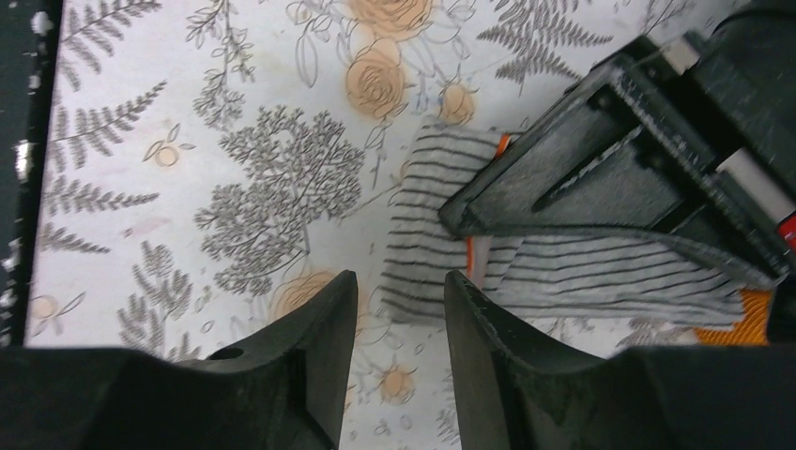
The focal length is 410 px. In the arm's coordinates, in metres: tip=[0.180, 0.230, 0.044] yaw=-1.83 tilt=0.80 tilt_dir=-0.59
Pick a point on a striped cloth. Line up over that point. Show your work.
Striped cloth: at (557, 276)
Spot straight below the gripper: (372, 258)
Error right in the picture ≈ 0.088 m
Error up in the picture ≈ -0.012 m
Picture right, in the arm's axes = (cos(yaw), sin(yaw)) = (cos(-1.83), sin(-1.83)) = (-0.256, -0.967)
Picture up, in the arm's axes = (-sin(yaw), cos(yaw)) = (0.967, -0.256)
Move = error right × picture right + error up × picture up = 0.088 × (-0.256, -0.967) + (-0.012) × (0.967, -0.256) = (-0.034, -0.082) m
Goal = tip + move = (0.180, 0.230) + (-0.034, -0.082) = (0.146, 0.148) m
Distance to move = √((-0.034)² + (-0.082)²) = 0.089 m
Lined up already (within 0.02 m)? 0.089 ≥ 0.02, so no
